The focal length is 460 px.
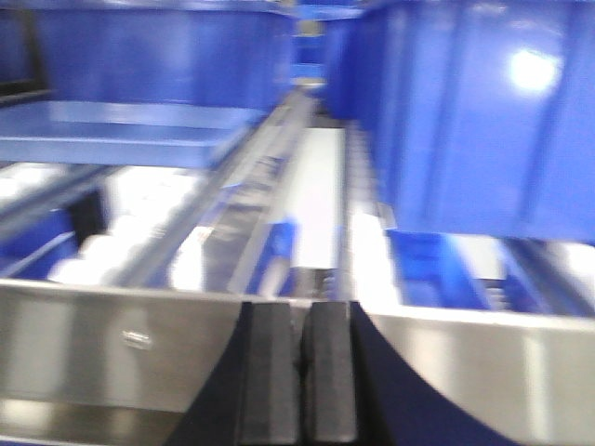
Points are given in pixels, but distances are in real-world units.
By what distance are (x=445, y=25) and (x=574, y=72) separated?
0.273 ft

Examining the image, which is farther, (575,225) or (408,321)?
(575,225)

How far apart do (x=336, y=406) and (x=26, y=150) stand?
459mm

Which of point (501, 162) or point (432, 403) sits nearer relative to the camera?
point (432, 403)

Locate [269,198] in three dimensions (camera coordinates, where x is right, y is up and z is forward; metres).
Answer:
(-0.023, 0.008, 0.380)

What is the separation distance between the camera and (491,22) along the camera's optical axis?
0.894 feet

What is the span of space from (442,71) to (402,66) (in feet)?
0.126

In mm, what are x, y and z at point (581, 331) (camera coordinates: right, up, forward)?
(124, -54, 202)

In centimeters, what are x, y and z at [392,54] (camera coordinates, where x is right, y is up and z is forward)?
(7.5, 12.1, 36.3)

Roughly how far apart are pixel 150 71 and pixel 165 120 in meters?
0.089

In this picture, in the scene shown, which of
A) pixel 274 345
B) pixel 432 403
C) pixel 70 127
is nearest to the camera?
pixel 432 403

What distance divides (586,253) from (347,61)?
1.667 feet

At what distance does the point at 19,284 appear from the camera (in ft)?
0.702

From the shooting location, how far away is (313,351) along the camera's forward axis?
0.093m

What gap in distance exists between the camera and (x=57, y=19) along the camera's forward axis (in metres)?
0.650

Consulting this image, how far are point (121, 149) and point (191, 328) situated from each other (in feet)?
0.923

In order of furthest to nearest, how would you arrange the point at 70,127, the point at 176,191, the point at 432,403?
the point at 70,127
the point at 176,191
the point at 432,403

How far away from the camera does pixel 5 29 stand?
0.642 metres

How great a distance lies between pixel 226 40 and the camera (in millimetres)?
646

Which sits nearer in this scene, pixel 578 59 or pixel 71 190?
pixel 578 59

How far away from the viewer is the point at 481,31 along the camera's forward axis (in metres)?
0.275

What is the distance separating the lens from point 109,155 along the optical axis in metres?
0.445

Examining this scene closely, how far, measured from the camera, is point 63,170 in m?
0.476
